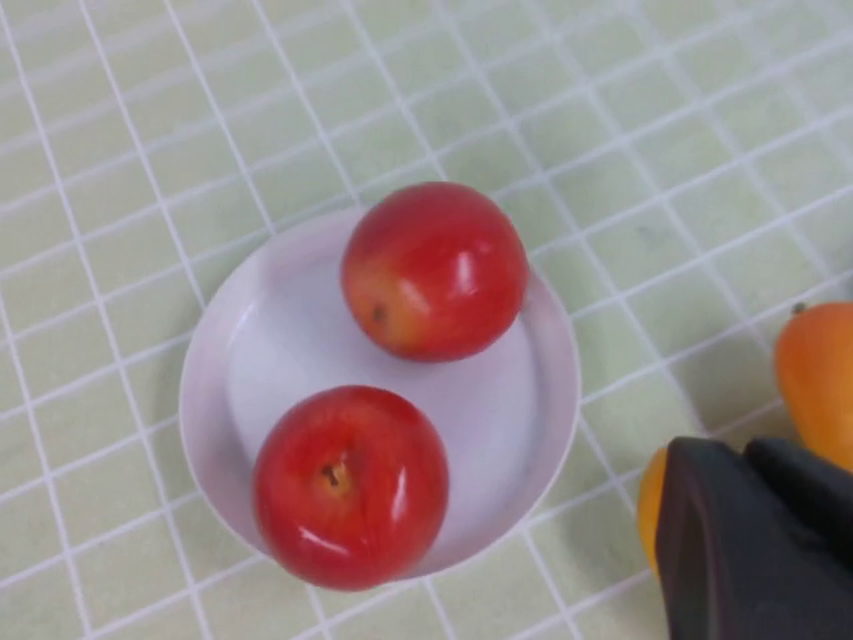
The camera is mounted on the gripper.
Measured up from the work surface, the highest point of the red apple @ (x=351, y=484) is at 3.0 inches.
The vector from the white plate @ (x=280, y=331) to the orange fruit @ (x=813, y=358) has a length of 9.5 inches.
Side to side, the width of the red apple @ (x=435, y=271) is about 3.1 inches.
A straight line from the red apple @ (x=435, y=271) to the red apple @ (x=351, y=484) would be 3.5 inches long.
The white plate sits 15.9 inches from the camera.
